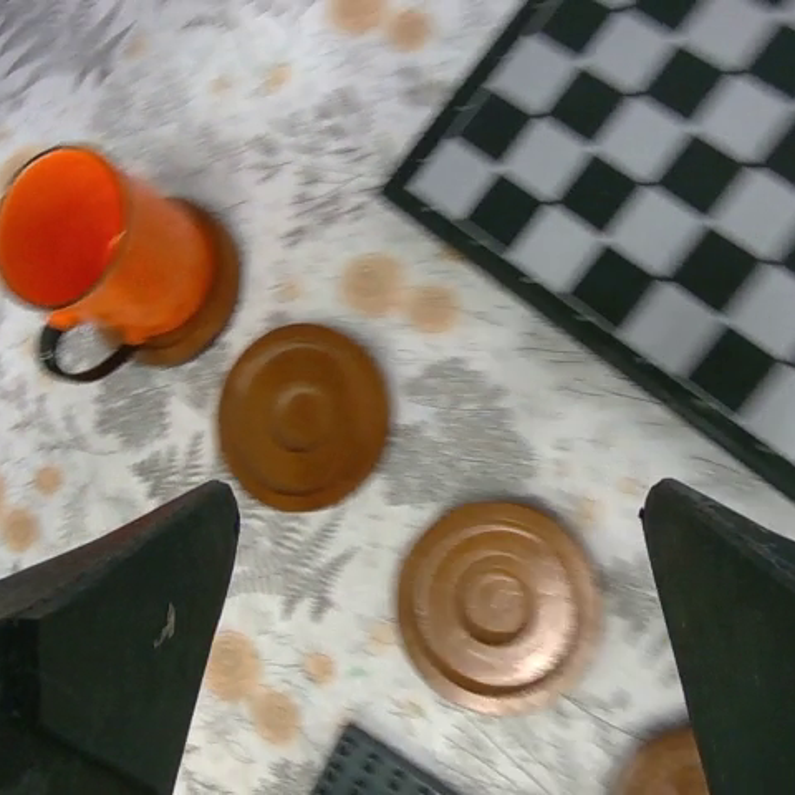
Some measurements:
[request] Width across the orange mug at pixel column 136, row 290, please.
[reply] 9.5 centimeters
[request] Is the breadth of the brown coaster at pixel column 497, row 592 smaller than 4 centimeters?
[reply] no
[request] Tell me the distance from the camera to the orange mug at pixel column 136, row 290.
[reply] 38.1 centimeters
